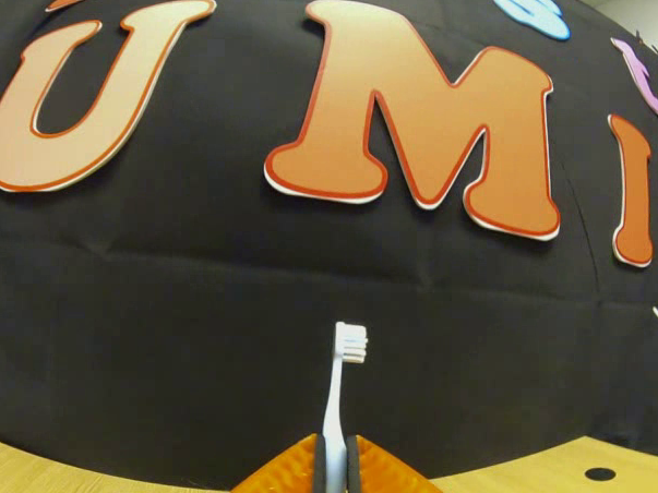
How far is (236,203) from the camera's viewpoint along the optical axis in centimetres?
31.7

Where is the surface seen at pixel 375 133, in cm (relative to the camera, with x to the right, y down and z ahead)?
(4.9, -13.7, 35.2)

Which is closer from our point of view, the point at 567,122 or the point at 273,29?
the point at 273,29

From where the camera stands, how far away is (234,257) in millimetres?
313

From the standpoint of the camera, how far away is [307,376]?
0.323 meters

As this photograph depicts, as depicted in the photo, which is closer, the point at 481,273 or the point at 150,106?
the point at 150,106

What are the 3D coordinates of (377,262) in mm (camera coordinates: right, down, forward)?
(48, 18, 346)

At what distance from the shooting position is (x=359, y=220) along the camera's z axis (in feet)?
1.127

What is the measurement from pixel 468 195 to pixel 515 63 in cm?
29.9

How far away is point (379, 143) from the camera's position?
35.2cm

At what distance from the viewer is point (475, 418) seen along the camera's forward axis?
375mm

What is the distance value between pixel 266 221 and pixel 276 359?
0.150 metres

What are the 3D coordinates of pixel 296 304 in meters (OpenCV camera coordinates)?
(-0.031, 0.062, 0.324)

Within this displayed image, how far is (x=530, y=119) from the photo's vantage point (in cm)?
41.1

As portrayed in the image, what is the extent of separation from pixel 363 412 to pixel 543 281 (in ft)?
0.991

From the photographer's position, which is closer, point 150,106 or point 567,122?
point 150,106

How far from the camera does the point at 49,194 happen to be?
27.2cm

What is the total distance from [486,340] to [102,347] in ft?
1.414

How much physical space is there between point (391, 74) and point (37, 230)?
16.98 inches

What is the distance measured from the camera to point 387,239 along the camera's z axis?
13.81 inches

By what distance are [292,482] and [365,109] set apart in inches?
14.46
